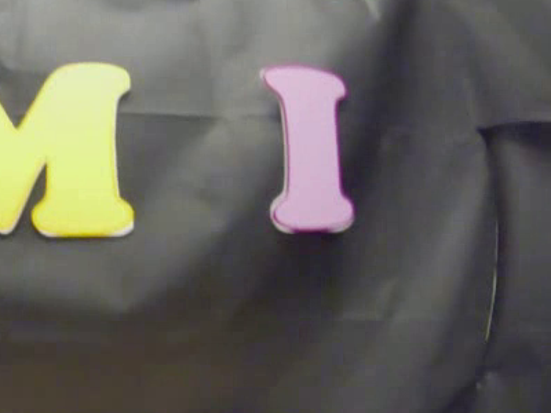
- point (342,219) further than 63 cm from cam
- Yes
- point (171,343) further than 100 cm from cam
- No
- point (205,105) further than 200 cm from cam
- No
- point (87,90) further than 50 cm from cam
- Yes
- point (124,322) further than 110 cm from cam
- No
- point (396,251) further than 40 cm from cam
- Yes
